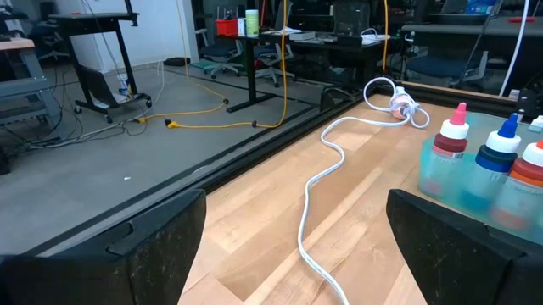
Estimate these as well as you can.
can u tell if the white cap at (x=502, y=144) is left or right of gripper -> right
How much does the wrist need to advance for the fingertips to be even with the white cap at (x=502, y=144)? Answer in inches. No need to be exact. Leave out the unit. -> 7
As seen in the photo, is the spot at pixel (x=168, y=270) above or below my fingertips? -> below
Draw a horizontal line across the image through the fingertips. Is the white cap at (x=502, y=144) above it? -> yes
